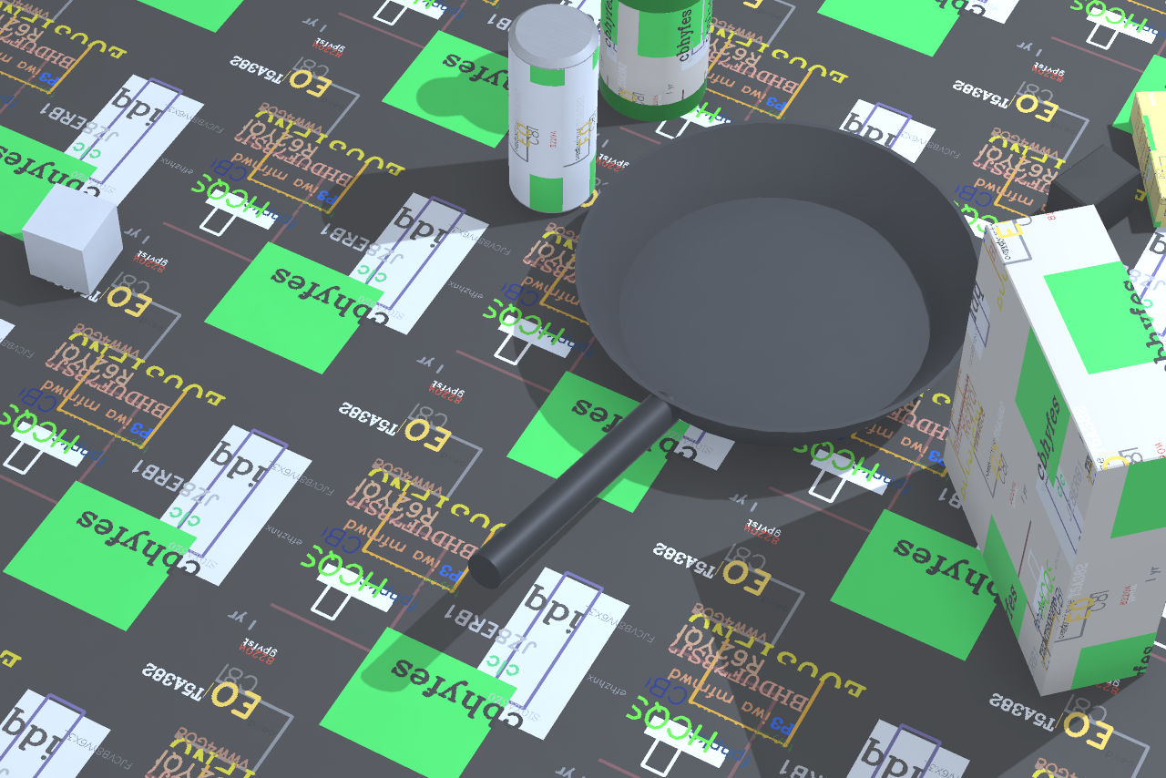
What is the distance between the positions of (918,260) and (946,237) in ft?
0.086

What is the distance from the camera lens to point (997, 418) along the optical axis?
1.634 metres

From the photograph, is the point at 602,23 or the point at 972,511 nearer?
the point at 972,511

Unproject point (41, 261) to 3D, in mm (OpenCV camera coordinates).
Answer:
(-322, -76, 1811)

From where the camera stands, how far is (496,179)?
188.0 centimetres

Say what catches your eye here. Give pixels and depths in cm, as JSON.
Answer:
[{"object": "can", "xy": [553, 107], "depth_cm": 178.4}, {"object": "box", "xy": [1064, 447], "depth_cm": 153.3}]

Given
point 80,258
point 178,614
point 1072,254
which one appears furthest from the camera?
point 80,258

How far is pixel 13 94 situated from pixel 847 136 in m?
0.526

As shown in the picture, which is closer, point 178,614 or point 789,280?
point 178,614

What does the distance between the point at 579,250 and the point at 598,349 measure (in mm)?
60

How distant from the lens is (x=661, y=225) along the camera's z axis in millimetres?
1850

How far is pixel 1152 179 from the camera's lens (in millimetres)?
1861

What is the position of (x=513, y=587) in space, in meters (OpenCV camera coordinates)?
(-0.039, 0.110, 1.692)

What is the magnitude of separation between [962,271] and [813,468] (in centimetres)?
15.5

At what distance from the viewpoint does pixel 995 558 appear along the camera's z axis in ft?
5.533

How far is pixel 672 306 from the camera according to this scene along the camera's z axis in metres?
1.814

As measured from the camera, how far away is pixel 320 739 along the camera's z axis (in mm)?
1630

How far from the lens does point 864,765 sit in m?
1.625
